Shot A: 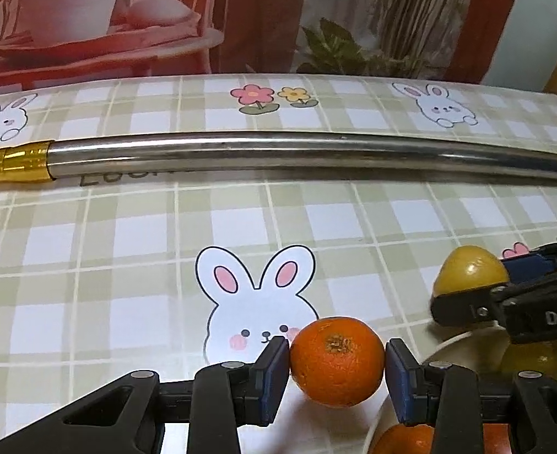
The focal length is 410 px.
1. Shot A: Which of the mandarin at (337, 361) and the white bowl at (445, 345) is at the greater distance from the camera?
the white bowl
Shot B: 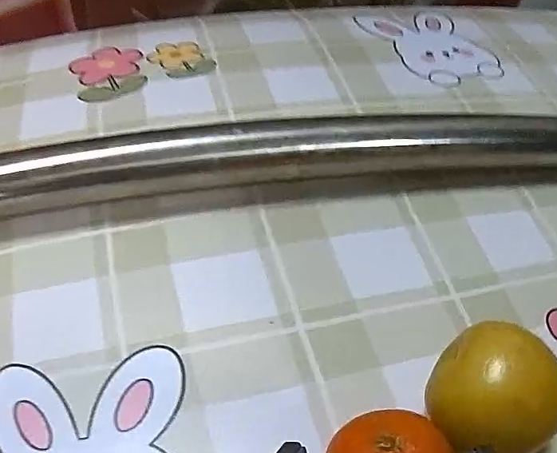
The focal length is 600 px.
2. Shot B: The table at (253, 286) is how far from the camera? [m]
about 0.227 m
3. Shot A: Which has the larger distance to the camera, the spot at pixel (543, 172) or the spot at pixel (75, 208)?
the spot at pixel (543, 172)
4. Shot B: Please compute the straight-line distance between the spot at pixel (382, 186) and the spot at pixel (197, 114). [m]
about 0.099 m
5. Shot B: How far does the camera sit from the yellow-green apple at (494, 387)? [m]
about 0.164 m
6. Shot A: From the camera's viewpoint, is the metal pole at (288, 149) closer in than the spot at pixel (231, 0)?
yes
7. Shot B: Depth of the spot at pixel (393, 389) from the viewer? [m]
about 0.204 m
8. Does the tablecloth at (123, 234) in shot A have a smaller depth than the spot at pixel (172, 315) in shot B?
no
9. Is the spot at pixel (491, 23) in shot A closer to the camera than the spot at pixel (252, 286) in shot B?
no
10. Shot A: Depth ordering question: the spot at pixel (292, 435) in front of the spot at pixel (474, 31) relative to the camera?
yes
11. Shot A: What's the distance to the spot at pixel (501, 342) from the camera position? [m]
about 0.199 m
